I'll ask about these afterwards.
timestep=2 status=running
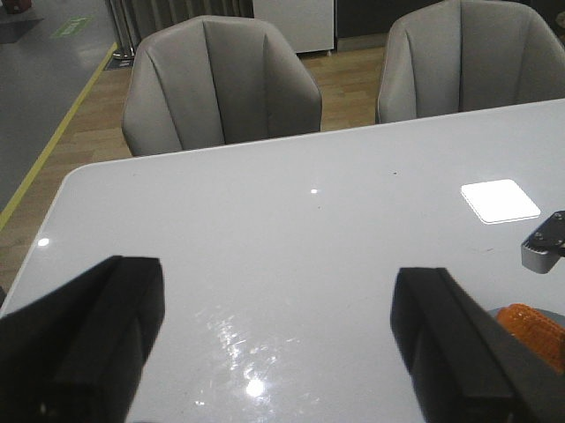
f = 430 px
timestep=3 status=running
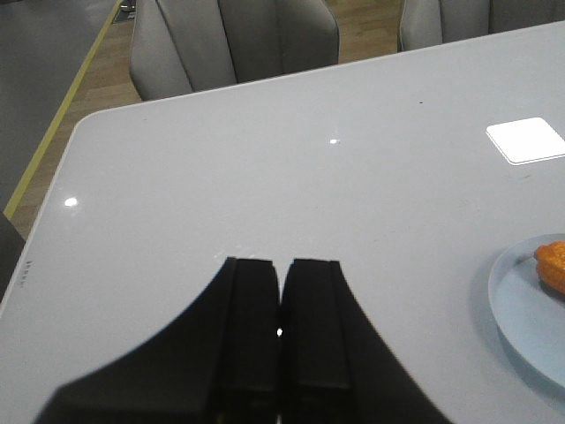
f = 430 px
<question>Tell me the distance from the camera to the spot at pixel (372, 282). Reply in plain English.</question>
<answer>I'd say 48.3 cm.</answer>
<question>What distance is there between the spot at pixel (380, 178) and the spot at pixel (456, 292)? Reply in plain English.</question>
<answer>I get 19.4 cm.</answer>
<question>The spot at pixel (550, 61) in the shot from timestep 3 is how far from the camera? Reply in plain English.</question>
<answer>74.3 cm from the camera.</answer>
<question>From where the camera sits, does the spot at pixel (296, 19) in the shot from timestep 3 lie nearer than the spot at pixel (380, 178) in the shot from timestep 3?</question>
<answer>No.</answer>
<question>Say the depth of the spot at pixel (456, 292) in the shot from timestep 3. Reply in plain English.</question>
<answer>Roughly 45.9 cm from the viewpoint.</answer>
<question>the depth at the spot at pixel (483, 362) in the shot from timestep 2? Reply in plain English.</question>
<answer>About 7.9 cm from the camera.</answer>
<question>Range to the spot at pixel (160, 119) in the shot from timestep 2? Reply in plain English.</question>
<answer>105.8 cm or so.</answer>
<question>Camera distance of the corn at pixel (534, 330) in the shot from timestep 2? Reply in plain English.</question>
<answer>Close to 37.4 cm.</answer>
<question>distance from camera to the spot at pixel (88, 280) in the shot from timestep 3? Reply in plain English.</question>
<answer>I'd say 55.0 cm.</answer>
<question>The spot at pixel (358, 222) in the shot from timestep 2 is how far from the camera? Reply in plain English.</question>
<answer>About 68.0 cm from the camera.</answer>
